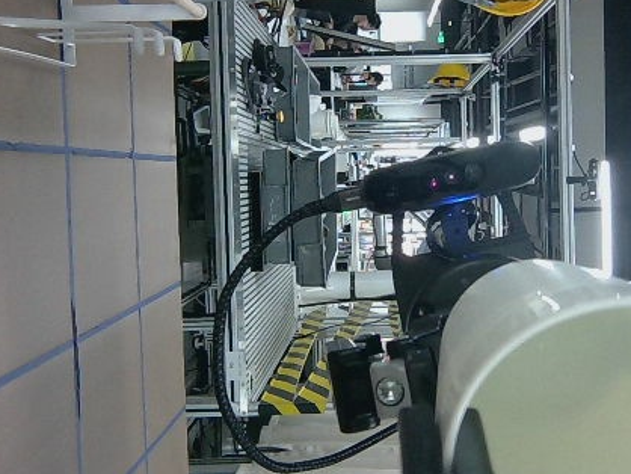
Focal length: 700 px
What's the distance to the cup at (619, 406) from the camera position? About 8 inches.
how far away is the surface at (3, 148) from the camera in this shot About 30 inches.
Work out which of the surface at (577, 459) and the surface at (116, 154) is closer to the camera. The surface at (577, 459).
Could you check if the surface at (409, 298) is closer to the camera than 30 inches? Yes.
